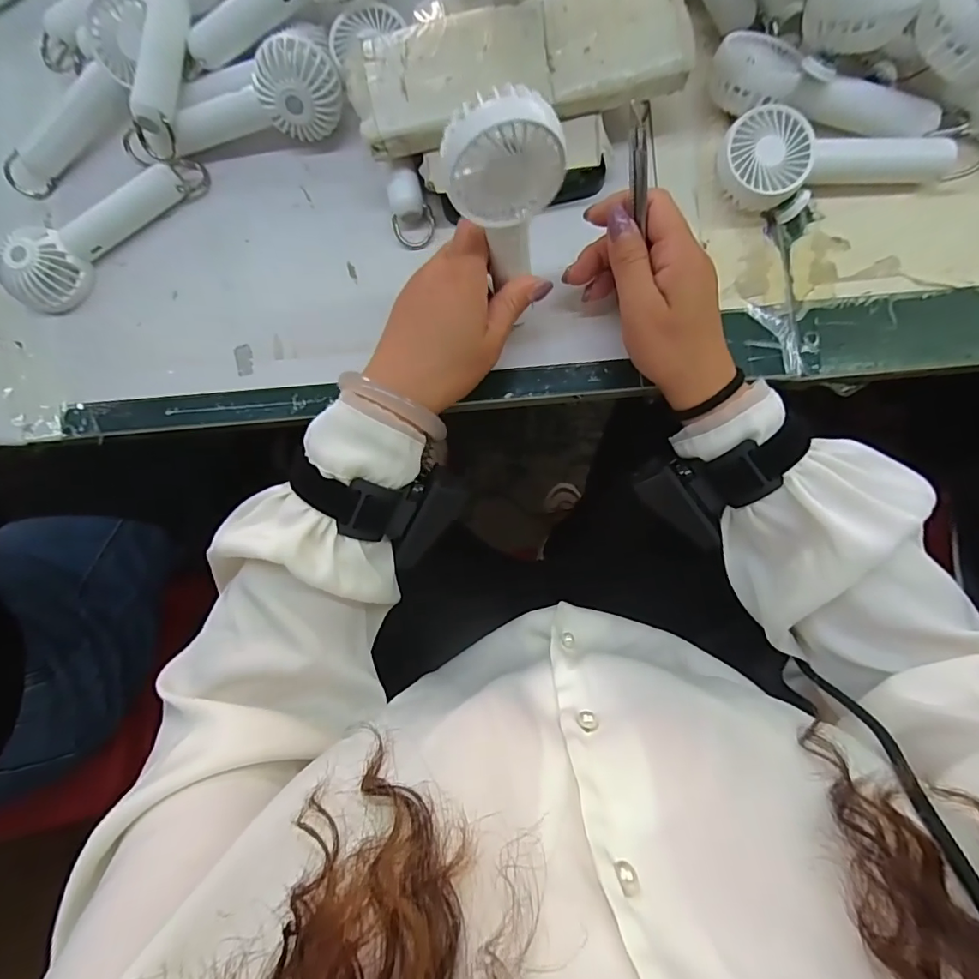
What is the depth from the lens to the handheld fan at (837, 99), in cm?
32.7
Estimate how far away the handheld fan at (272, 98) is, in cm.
35.7
